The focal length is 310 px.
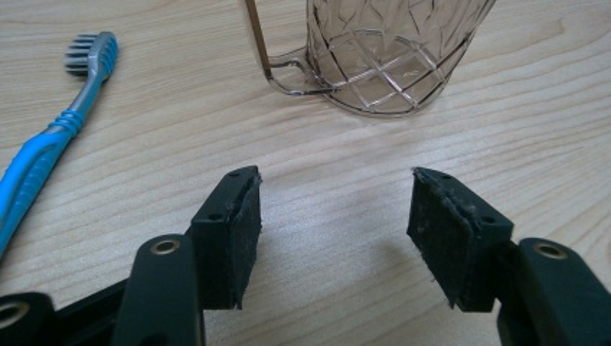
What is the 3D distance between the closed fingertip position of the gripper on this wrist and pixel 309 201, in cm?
1.2

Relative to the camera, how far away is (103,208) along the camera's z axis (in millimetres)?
115

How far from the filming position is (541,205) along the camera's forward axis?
0.125 m

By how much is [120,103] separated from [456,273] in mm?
151

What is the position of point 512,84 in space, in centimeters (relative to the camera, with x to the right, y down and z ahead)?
(10.9, -4.7, 16.4)

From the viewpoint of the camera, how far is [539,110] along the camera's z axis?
0.155 meters

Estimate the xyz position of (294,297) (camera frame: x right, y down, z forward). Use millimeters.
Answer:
(-4, 40, 101)

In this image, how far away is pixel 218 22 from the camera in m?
0.182

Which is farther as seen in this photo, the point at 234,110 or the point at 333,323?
the point at 234,110

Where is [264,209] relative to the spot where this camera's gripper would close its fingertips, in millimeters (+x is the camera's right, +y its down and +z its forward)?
(-25, 6, 4)

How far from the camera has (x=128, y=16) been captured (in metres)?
0.181

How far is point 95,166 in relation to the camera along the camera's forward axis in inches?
4.91

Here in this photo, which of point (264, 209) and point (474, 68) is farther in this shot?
point (474, 68)

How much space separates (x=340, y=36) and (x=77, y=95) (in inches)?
4.89

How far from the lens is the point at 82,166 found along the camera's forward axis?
124 mm

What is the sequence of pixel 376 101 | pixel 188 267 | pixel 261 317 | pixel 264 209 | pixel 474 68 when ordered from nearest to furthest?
pixel 188 267 → pixel 261 317 → pixel 264 209 → pixel 376 101 → pixel 474 68

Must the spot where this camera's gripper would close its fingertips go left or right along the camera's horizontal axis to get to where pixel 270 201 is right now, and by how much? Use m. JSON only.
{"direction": "left", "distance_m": 0.023}

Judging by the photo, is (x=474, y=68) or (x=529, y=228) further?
(x=474, y=68)

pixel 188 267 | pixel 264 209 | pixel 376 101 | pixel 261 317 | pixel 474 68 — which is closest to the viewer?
pixel 188 267

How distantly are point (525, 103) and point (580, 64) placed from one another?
56 millimetres

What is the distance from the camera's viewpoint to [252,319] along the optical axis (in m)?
0.097

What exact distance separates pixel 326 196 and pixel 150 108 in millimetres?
91

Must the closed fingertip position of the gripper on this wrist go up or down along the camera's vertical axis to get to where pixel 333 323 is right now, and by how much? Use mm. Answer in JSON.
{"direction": "down", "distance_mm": 40}

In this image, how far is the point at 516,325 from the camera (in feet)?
0.197

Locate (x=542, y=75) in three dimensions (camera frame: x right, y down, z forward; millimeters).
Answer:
(130, -54, 170)

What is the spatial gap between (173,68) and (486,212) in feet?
0.501

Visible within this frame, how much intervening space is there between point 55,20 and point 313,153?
0.556 feet
